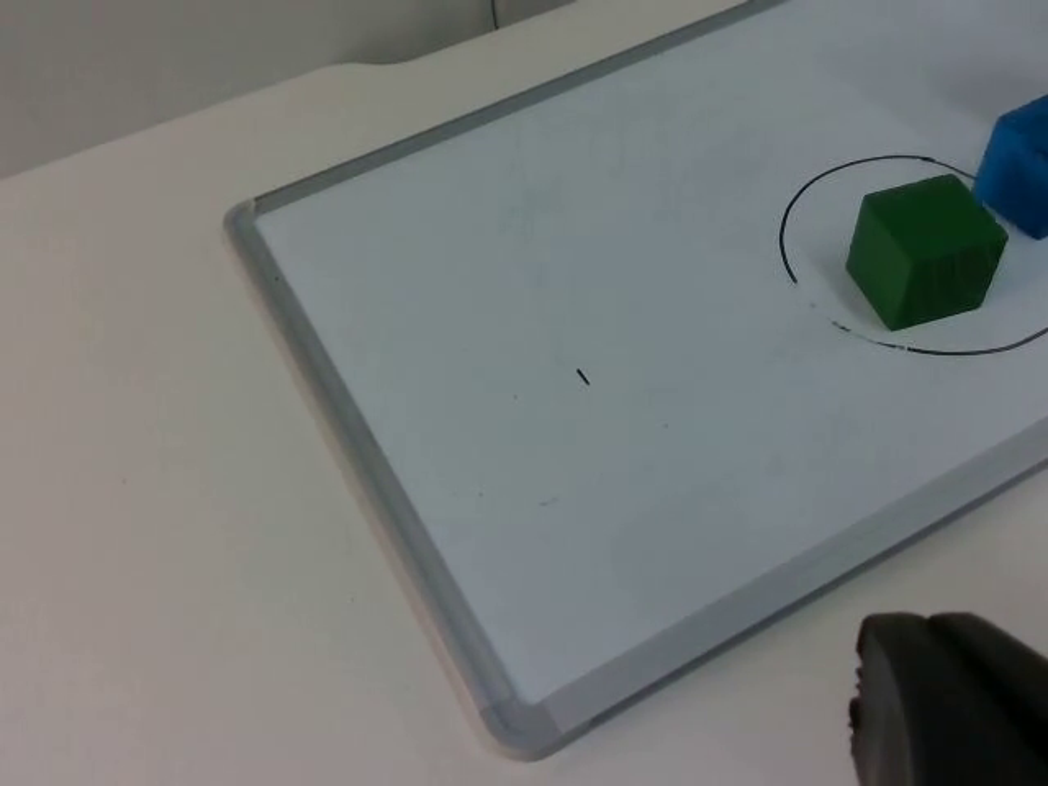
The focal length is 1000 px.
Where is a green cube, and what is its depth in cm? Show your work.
Location: (929, 244)
Edge pixels: (909, 185), (944, 317)
Span in the image = sqrt((944 - 909)**2 + (317 - 185)**2) = 137 px
True span ~ 6.7 cm
Distance = focal length * true span / span in the image = 1000 * 6.7 / 137 = 48.9 cm
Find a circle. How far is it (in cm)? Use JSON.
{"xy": [816, 228], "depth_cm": 56.3}
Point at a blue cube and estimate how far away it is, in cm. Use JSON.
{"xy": [1012, 172], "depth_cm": 51.8}
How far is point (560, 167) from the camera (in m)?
0.62
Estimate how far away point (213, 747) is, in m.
0.41
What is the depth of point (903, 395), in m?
0.48
